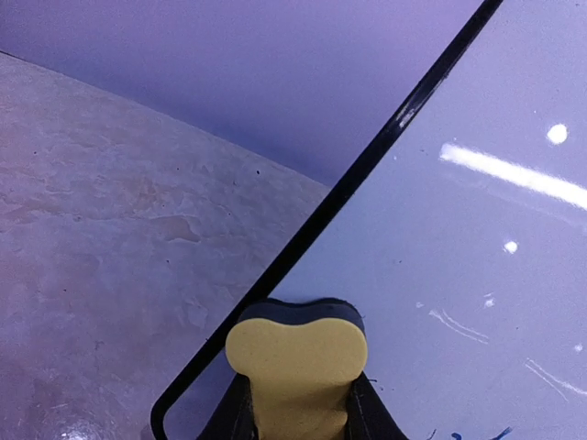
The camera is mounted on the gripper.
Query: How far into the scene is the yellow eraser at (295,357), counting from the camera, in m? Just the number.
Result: 0.082
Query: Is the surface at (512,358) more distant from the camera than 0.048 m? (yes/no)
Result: yes
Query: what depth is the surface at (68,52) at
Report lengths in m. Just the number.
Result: 0.302
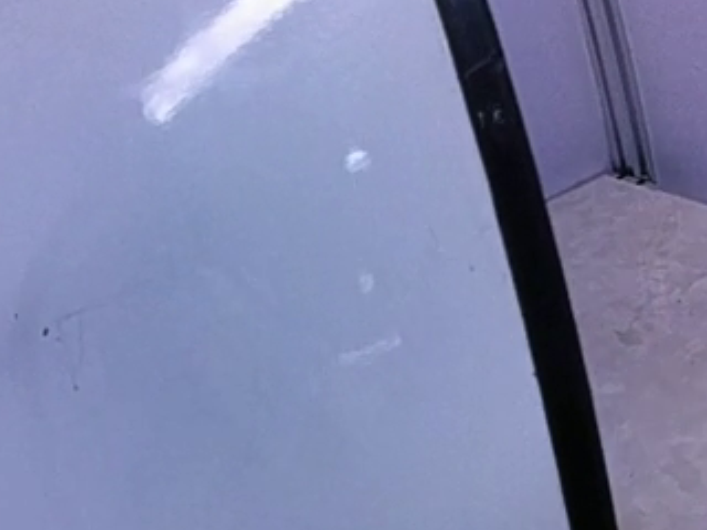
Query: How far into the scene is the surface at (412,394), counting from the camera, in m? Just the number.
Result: 0.093
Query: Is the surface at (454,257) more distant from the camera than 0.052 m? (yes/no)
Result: yes
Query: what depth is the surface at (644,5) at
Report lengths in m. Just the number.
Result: 0.660
